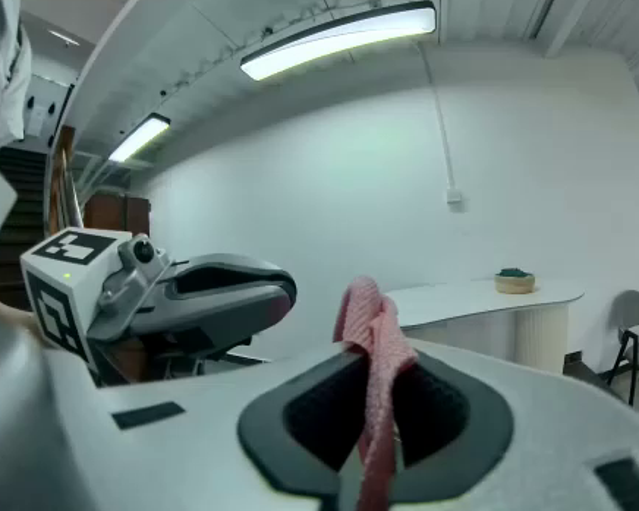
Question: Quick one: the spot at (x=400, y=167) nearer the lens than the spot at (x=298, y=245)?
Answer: yes

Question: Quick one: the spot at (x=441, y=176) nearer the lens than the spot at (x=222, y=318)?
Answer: no

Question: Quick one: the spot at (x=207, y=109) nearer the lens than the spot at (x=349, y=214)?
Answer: no

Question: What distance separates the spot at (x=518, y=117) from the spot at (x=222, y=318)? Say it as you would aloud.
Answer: one hundred eighty-four centimetres

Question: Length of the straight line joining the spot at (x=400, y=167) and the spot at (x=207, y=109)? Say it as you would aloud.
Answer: two hundred eighteen centimetres

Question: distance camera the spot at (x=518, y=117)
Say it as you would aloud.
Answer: ninety-one centimetres

